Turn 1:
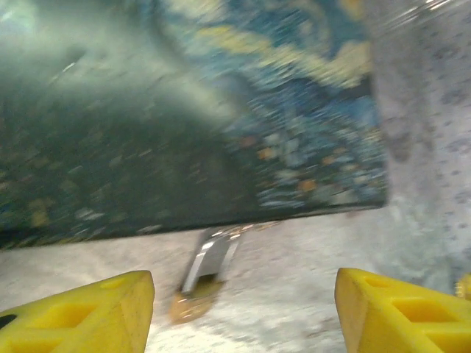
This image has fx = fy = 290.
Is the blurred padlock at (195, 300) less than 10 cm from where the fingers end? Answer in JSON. {"result": true}
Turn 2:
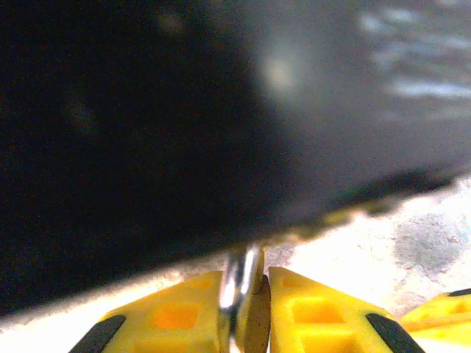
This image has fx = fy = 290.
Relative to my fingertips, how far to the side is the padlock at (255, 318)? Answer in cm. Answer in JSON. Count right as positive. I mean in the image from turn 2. {"right_cm": 0.3}
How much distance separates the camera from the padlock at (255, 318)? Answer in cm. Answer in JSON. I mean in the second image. {"result_cm": 7.8}
